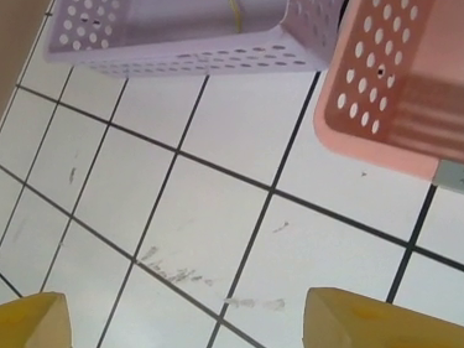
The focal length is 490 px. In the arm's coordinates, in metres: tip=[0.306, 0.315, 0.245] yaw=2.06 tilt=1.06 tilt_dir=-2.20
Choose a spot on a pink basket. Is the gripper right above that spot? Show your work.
Pink basket: at (452, 67)
Where the gripper would land: (458, 341)
Offset right in the image ≈ 0.035 m
Offset up in the image ≈ 0.150 m
Image right, in the arm's axes = (cos(yaw), sin(yaw)) = (cos(2.06), sin(2.06)) = (-0.470, 0.883)
Image up, in the arm's axes = (-sin(yaw), cos(yaw)) = (-0.883, -0.470)
Move = offset right · image right + offset up · image up = 0.035 · (-0.470, 0.883) + 0.150 · (-0.883, -0.470) = (-0.149, -0.040) m
Goal = tip + move = (0.306, 0.315) + (-0.149, -0.040) = (0.157, 0.275) m
Distance to move = √((-0.149)² + (-0.040)²) = 0.154 m
Lined up (within 0.02 m)? 0.154 ≥ 0.02, so no
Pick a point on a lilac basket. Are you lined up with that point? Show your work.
Lilac basket: at (144, 11)
Where the gripper would land: (458, 341)
Offset right in the image ≈ -0.212 m
Offset up in the image ≈ 0.318 m
Image right, in the arm's axes = (cos(yaw), sin(yaw)) = (cos(2.06), sin(2.06)) = (-0.470, 0.883)
Image up, in the arm's axes = (-sin(yaw), cos(yaw)) = (-0.883, -0.470)
Move = offset right · image right + offset up · image up = -0.212 · (-0.470, 0.883) + 0.318 · (-0.883, -0.470) = (-0.181, -0.337) m
Goal = tip + move = (0.306, 0.315) + (-0.181, -0.337) = (0.125, -0.022) m
Distance to move = √((-0.181)² + (-0.337)²) = 0.383 m
Lined up (within 0.02 m)? 0.383 ≥ 0.02, so no
